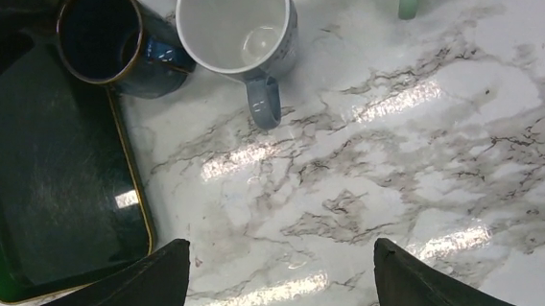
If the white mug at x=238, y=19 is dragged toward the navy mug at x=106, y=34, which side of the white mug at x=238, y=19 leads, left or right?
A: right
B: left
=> B
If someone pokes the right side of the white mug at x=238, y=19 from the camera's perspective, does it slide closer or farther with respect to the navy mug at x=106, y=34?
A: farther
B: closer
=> B
